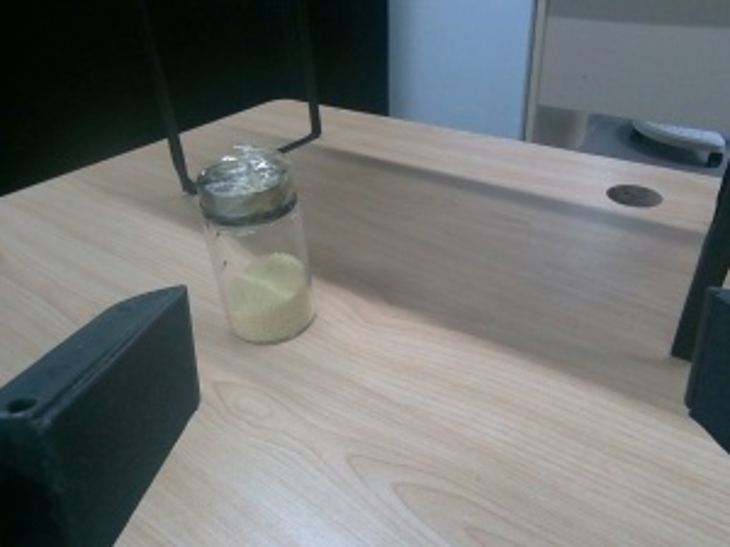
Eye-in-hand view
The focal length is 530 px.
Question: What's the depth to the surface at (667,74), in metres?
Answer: I'd estimate 1.466 m.

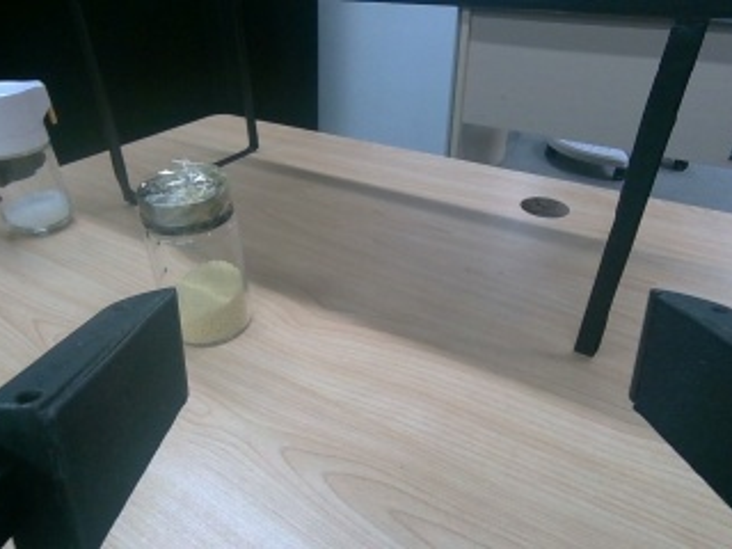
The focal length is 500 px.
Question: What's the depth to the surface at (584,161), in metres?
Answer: I'd estimate 2.174 m.

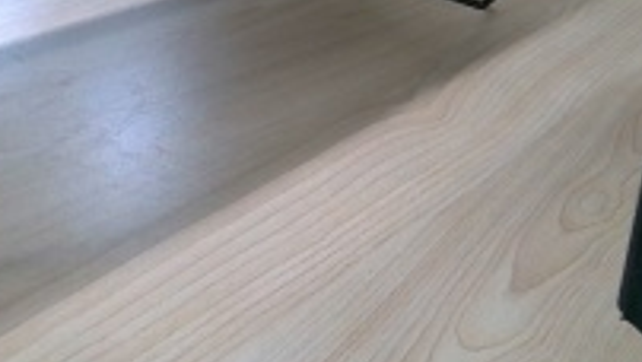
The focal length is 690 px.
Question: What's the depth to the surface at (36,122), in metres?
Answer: I'd estimate 0.423 m.

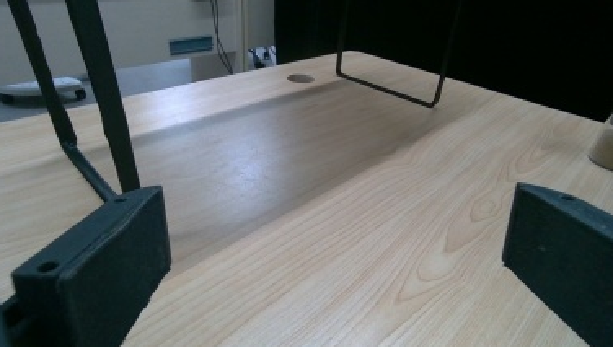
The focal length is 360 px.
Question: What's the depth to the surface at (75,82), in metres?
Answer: I'd estimate 1.844 m.

